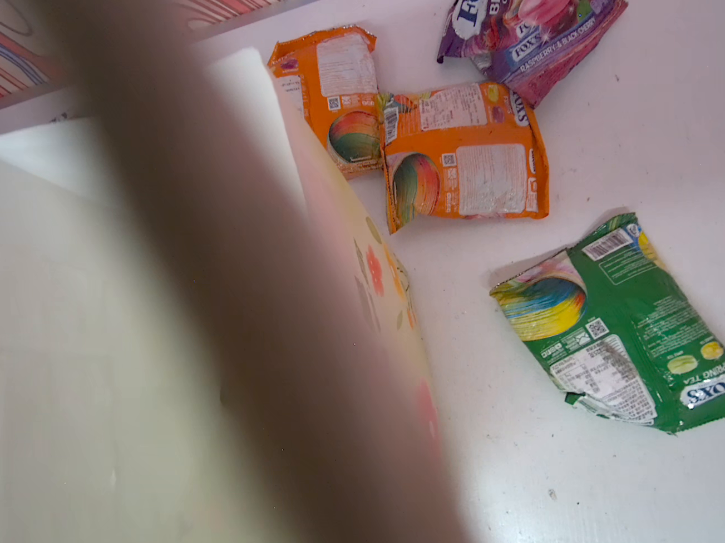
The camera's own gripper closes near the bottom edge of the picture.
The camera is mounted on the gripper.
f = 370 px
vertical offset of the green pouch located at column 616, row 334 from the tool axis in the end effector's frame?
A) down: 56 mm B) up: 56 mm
A
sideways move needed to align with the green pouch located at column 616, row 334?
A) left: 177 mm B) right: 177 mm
B
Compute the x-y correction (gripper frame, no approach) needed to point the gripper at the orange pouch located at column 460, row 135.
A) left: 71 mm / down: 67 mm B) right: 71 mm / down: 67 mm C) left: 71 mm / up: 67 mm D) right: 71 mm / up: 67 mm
D
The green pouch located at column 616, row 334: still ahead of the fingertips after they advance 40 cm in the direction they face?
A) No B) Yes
A
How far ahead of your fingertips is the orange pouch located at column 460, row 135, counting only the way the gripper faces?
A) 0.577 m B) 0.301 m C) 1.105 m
B
